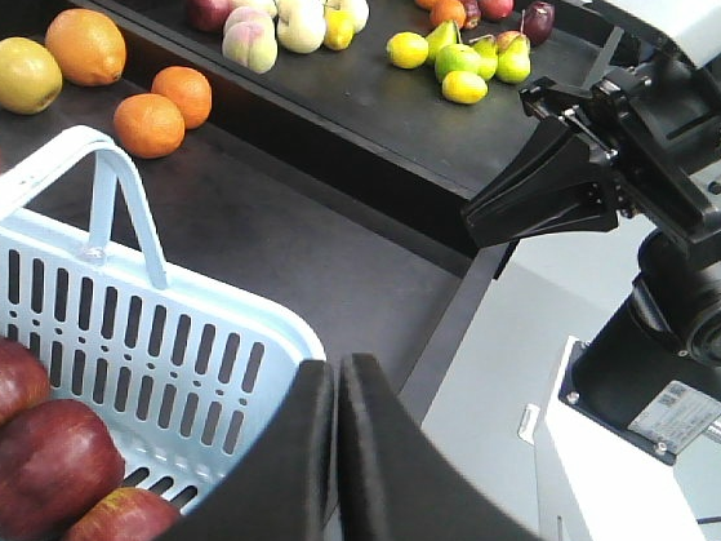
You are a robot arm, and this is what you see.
How far away from the viewer does the spot at pixel (14, 292) sit? Roughly is fine. Answer: 430 mm.
Give the range difference of the spot at pixel (249, 269) relative to the spot at pixel (626, 193). Roughly is fine. Answer: 306 mm.
Between the spot at pixel (581, 425) and the spot at pixel (577, 344), how much farther out is the latter? Roughly is fine. Answer: 78 mm.
Please tell me the depth of the spot at pixel (412, 97) as seen from the camera. Roughly is fine. Answer: 1099 mm.
Please estimate how far the spot at pixel (577, 344) lies from the spot at pixel (92, 251). Roughly is fine. Answer: 405 mm.
Guess how far the spot at pixel (92, 251) is from the lens. Roughly is fine. Answer: 396 mm.
Could you work out the distance between the spot at pixel (249, 269) and the spot at pixel (412, 97)? Roughly is fine. Answer: 574 mm.
